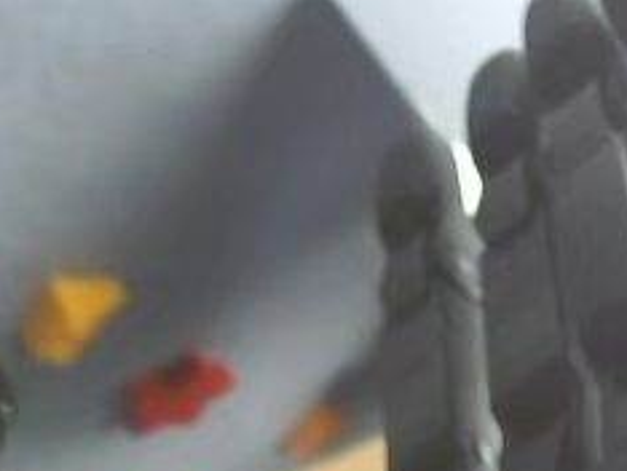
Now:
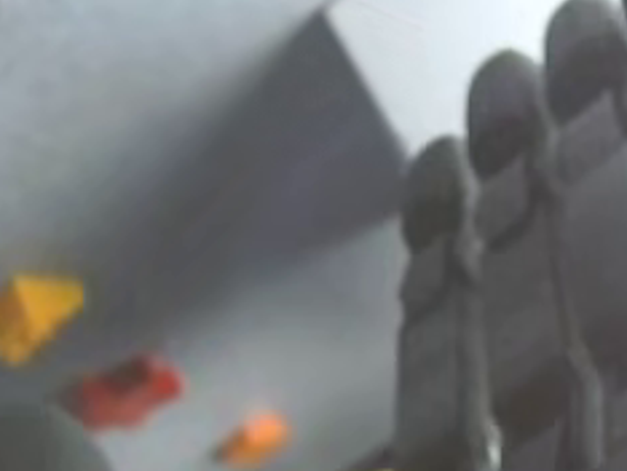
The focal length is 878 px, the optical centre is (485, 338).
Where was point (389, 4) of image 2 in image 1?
out of view
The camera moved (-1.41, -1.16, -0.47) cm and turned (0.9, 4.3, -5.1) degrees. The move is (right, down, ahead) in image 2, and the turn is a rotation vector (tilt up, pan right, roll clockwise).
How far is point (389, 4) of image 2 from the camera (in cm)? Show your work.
Match in image 1: out of view, so can't triangulate
Depth ≈ 30.4 cm
